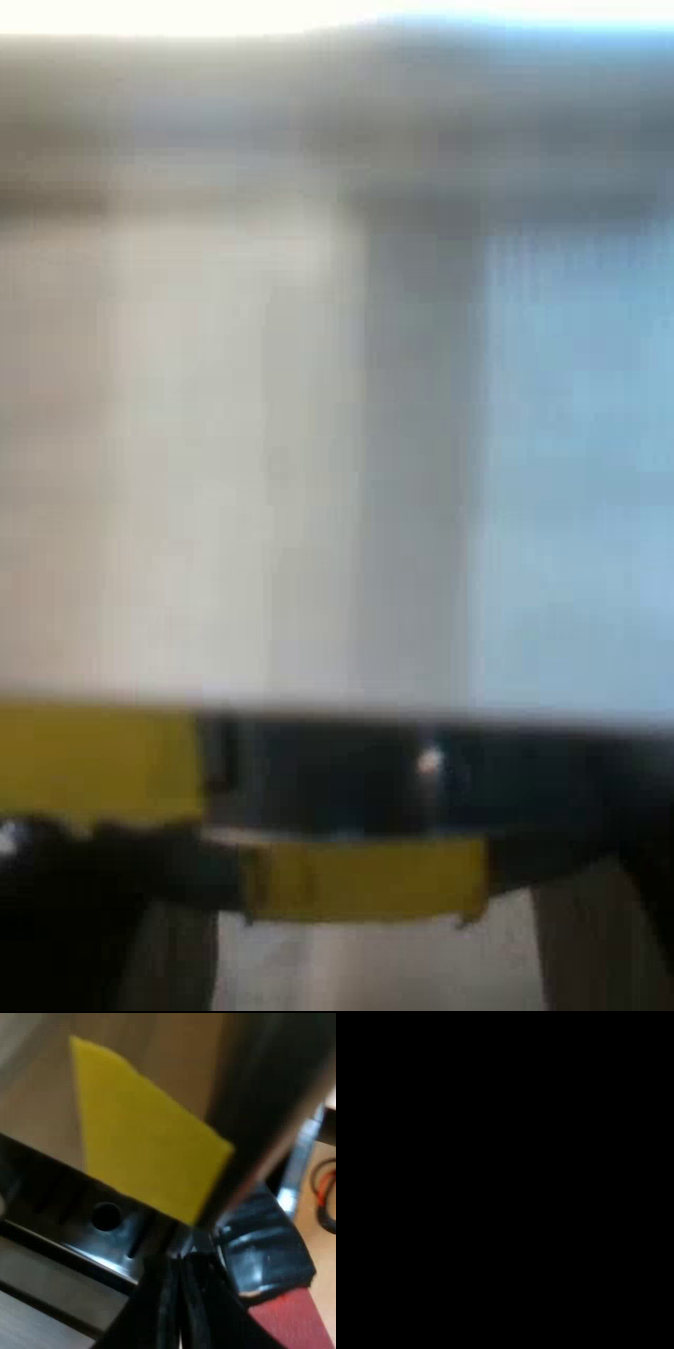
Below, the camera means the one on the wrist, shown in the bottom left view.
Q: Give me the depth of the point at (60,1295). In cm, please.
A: Around 24.0 cm.
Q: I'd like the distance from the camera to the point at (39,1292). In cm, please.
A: Close to 24.0 cm.
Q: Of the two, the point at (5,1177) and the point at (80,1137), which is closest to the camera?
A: It's the point at (80,1137).
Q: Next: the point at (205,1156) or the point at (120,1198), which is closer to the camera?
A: I'd say the point at (205,1156).
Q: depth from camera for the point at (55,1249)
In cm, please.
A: The camera is 24.8 cm from the point at (55,1249).
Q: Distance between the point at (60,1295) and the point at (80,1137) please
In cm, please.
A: About 18.6 cm.
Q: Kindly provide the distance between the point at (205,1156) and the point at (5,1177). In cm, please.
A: Around 19.9 cm.
